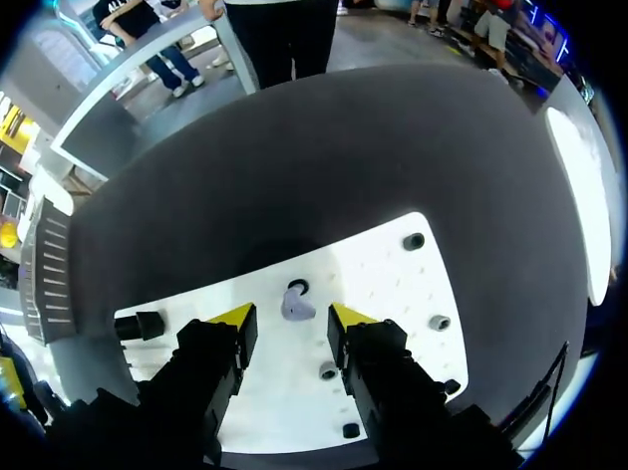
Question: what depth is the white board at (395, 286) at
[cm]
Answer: It's 12.3 centimeters away.

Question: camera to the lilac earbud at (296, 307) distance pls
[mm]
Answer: The lilac earbud at (296, 307) sits about 117 millimeters away.

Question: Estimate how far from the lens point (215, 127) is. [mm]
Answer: Estimated at 173 millimeters.

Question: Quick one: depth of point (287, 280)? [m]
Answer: About 0.130 meters from the camera.

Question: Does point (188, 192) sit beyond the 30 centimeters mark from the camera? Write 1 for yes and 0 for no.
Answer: 0

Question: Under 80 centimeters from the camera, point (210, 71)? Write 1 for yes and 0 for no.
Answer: 0

